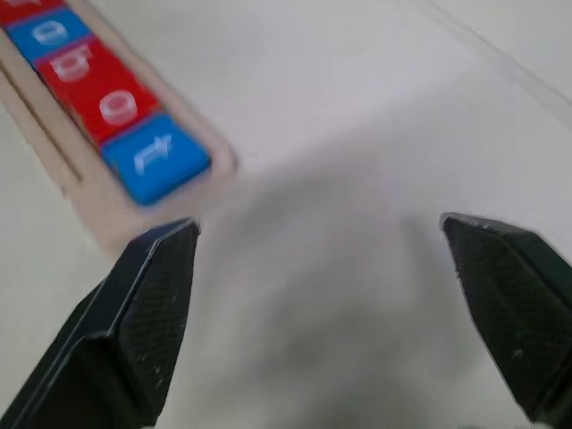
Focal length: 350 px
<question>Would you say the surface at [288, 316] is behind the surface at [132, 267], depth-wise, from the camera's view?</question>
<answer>yes</answer>
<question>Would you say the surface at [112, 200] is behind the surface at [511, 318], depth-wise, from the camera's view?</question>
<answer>yes</answer>
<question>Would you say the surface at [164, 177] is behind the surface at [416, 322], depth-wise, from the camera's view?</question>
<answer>yes</answer>
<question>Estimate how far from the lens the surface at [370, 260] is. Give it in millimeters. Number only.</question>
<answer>124</answer>
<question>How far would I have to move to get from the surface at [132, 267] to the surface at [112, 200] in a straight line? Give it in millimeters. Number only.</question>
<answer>77</answer>
